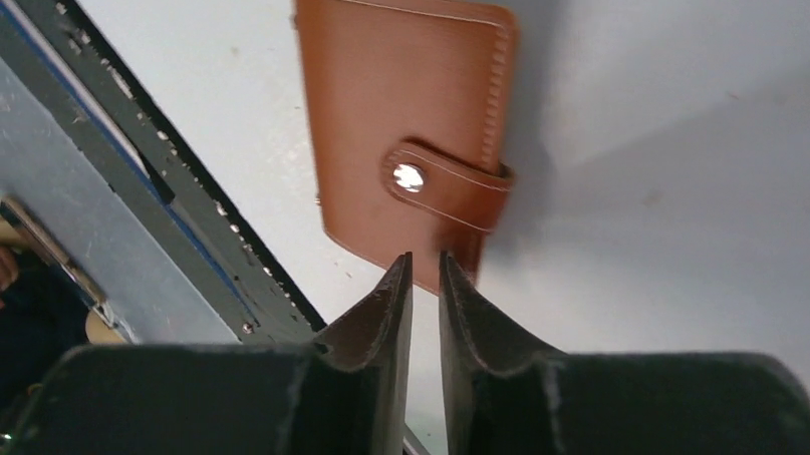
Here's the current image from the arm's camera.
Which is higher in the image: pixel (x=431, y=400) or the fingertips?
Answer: the fingertips
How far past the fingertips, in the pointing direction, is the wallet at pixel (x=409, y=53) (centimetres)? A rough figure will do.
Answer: 3 cm
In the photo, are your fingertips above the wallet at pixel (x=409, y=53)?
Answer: no
